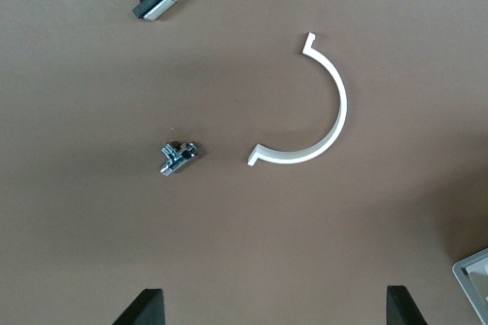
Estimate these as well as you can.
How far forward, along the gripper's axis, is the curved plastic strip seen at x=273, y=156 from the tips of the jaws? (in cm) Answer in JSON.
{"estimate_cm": 36.3}
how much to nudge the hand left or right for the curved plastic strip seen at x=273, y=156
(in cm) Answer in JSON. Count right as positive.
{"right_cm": -2.9}
